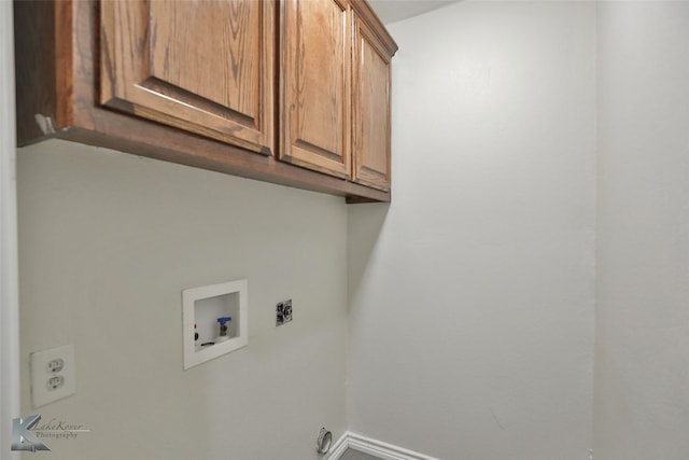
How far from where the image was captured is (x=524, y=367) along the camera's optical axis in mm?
1512

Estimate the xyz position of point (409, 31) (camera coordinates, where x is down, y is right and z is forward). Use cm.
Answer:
(-109, 36, 175)

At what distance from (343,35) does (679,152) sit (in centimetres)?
110

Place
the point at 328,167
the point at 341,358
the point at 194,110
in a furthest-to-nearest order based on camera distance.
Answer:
1. the point at 341,358
2. the point at 328,167
3. the point at 194,110

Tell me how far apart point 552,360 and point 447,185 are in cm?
95

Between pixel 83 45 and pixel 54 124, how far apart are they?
0.45ft

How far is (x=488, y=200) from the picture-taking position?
1587 mm

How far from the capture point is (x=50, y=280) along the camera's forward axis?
69 centimetres

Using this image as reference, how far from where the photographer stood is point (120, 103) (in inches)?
21.7

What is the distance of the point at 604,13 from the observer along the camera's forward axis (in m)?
1.26

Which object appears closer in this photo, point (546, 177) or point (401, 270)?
point (546, 177)

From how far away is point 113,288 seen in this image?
0.81 meters

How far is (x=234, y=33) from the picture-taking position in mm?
774

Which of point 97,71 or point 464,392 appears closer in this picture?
point 97,71

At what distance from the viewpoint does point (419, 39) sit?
1.73 m

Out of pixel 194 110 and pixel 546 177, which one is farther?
pixel 546 177

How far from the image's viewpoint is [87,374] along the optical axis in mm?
758

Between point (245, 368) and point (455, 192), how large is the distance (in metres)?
1.27

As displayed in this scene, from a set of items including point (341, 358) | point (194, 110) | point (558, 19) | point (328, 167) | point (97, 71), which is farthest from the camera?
point (341, 358)

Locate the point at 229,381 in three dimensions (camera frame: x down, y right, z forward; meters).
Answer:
(0.54, -0.41, 1.14)

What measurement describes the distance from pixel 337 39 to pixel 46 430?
4.64 ft

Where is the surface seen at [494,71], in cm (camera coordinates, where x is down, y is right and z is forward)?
(-78, 74, 157)

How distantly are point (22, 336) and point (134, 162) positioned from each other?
18.1 inches
